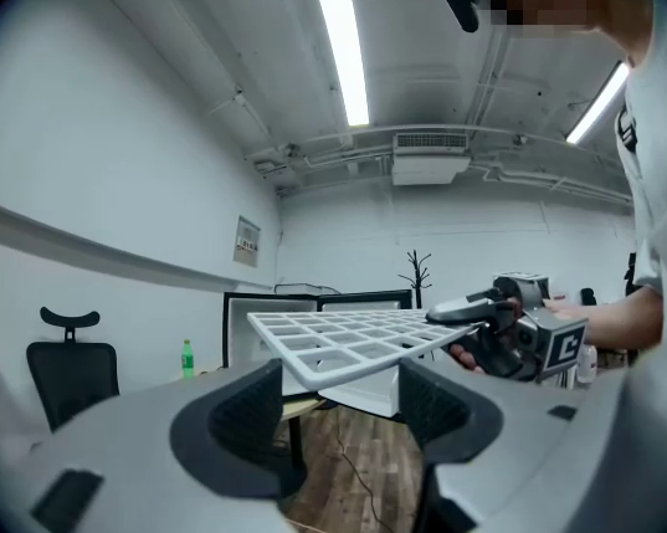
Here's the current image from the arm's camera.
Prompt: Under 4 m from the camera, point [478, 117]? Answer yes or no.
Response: yes

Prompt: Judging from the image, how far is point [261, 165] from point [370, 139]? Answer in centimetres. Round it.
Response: Point [370, 139] lies at a distance from point [261, 165] of about 150 cm.

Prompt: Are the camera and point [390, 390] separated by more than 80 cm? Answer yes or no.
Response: no

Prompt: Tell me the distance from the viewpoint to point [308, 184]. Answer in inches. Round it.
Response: Seen from the camera, point [308, 184] lies at a depth of 110 in.

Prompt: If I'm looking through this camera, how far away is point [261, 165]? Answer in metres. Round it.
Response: The camera sees point [261, 165] at a depth of 2.27 m.

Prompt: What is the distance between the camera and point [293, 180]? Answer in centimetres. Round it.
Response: From the lens, point [293, 180] is about 267 cm away.

